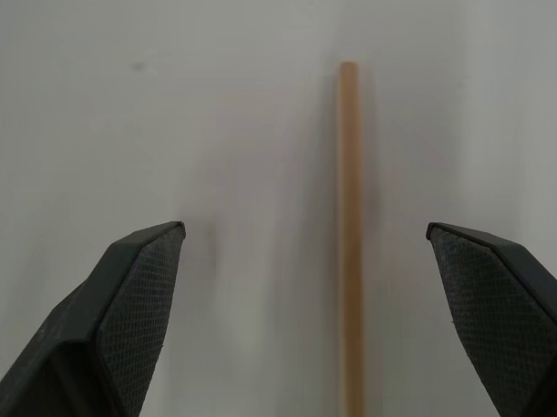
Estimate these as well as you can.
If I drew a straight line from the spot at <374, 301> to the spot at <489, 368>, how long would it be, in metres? Around 0.034 metres.
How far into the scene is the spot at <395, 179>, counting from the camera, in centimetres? Around 11.4 centimetres.
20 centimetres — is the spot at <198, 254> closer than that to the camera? Yes.
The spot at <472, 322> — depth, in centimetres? Around 8.2 centimetres.
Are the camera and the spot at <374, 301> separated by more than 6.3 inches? No.
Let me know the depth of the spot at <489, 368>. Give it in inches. Around 3.0 inches.
